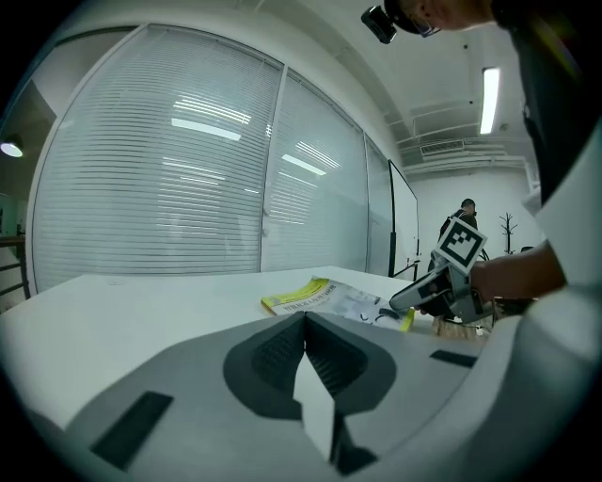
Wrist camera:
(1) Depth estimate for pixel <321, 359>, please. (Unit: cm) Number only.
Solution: 7.9
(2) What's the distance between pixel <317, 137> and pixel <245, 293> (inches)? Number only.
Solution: 39.7
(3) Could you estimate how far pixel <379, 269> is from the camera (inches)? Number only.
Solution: 61.4
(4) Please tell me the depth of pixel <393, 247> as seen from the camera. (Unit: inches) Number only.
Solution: 33.7
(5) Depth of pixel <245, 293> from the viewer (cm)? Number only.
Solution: 35.4
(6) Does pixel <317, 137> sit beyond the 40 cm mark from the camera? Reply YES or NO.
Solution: YES
